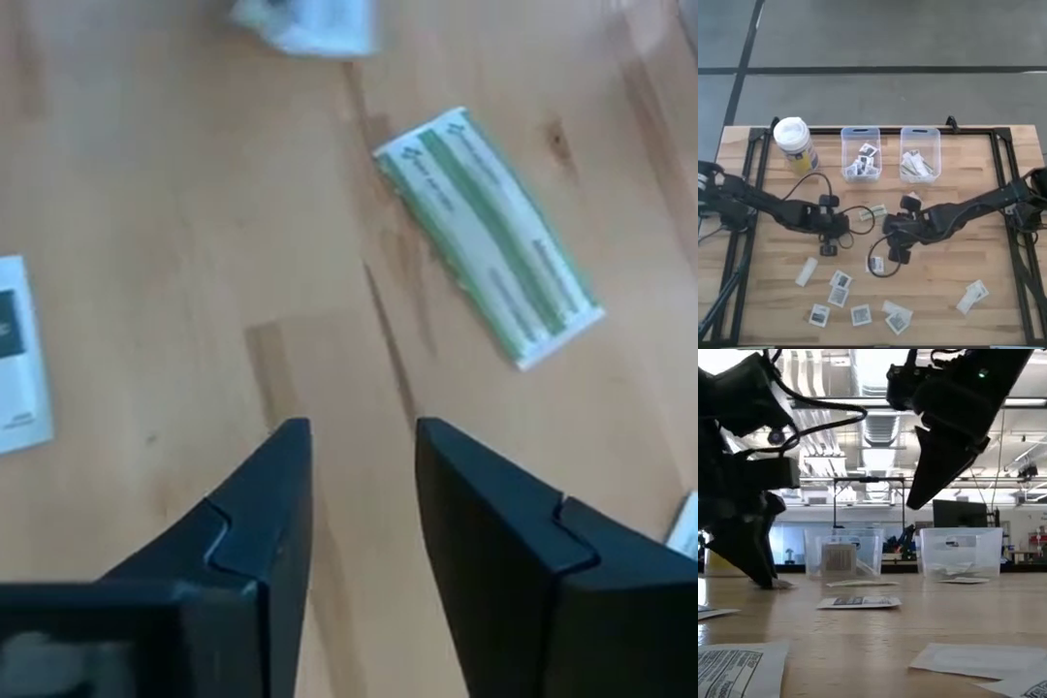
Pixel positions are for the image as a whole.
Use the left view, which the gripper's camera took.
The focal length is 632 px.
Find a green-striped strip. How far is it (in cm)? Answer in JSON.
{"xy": [487, 233], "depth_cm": 21.3}
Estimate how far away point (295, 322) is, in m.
0.20
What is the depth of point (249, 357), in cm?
19.5
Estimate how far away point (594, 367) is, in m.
0.21
